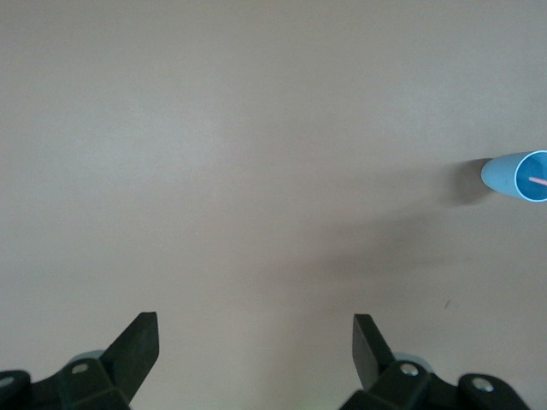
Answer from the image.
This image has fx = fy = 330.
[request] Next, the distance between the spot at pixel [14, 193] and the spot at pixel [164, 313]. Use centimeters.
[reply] 35 cm.
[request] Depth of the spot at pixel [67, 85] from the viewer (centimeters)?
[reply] 57 cm.
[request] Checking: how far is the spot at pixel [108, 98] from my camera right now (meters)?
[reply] 0.57 m.
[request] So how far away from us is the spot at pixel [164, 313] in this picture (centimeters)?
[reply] 64 cm.
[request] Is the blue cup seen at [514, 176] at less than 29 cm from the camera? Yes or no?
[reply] No.
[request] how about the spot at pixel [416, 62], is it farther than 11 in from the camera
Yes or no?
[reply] Yes.
